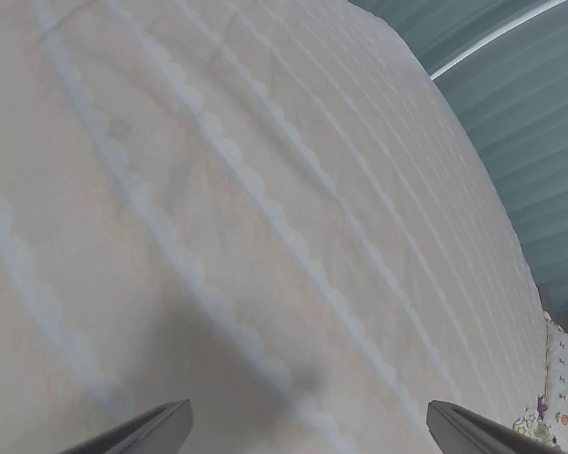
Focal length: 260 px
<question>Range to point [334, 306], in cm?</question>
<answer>approx. 18.7cm</answer>
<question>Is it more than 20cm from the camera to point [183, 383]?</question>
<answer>no</answer>
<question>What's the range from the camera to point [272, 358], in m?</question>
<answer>approx. 0.145m</answer>
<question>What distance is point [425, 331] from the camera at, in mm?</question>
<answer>approx. 241mm</answer>
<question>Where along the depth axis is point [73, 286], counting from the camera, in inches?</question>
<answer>approx. 4.2in</answer>
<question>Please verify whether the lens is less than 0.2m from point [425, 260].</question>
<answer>no</answer>
